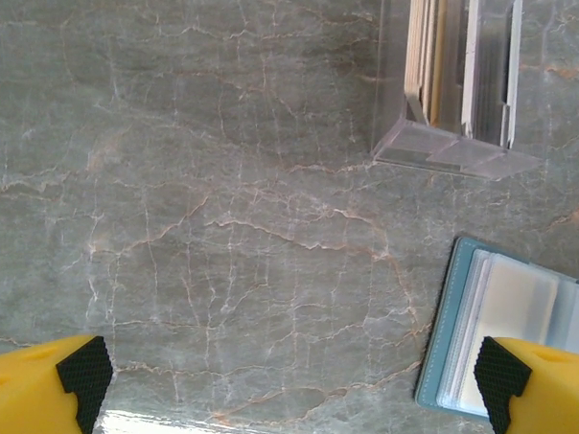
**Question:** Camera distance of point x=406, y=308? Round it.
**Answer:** ~9 in

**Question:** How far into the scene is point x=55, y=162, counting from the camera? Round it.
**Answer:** ~7 in

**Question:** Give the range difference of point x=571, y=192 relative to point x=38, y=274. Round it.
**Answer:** ~4 in

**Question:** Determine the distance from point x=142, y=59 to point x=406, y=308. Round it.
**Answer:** ~8 in

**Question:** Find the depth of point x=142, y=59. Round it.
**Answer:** ~7 in

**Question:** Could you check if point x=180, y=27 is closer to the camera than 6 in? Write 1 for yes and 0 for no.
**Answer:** 0

